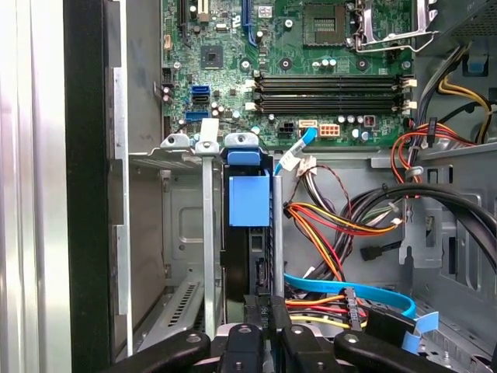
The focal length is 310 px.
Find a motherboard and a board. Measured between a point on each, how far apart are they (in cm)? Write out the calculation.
Motherboard: at (273, 67), depth ~ 30.2 cm
Board: at (214, 58), depth ~ 30.1 cm
Offset in the image plane ~ 5.9 cm
Depth offset = 30.2 - 30.1 = 0.1 cm
Distance = sqrt(offset in the image plane**2 + depth offset**2) = sqrt(5.9**2 + 0.1**2) = 5.9 cm
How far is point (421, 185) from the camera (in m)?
0.25
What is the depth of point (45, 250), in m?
0.32
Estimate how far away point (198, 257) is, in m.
0.32
